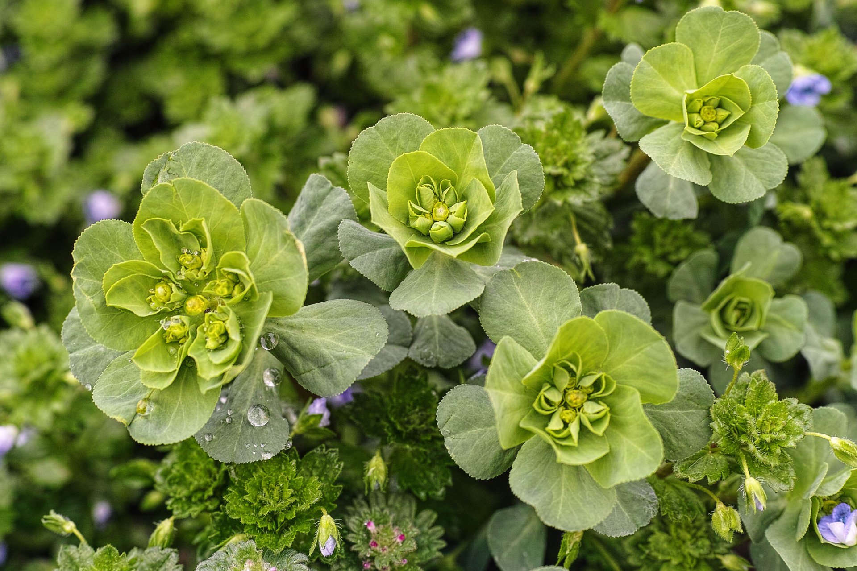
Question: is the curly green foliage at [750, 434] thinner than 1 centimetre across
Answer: No.

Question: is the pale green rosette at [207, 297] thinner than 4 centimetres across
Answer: No.

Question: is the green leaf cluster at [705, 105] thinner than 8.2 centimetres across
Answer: Yes.

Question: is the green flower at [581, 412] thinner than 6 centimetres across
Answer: Yes.

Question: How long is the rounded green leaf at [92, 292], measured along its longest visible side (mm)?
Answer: Approximately 23 millimetres.

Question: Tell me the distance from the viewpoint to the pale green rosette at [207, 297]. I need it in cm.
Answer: Approximately 17 centimetres.

